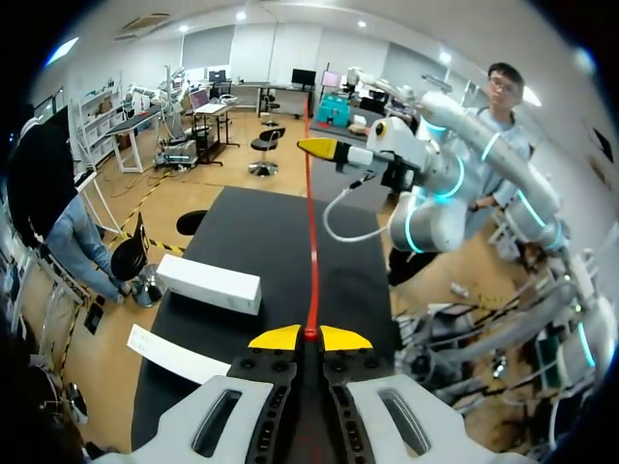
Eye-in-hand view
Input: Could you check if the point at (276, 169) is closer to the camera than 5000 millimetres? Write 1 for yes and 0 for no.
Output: 1
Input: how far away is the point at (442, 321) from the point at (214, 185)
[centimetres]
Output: 247.8 centimetres
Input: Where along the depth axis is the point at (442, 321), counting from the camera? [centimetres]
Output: 103.7 centimetres
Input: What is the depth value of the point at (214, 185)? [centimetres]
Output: 207.6 centimetres
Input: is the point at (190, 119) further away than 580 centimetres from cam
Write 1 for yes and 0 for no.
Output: 0
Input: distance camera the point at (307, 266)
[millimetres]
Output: 645 millimetres
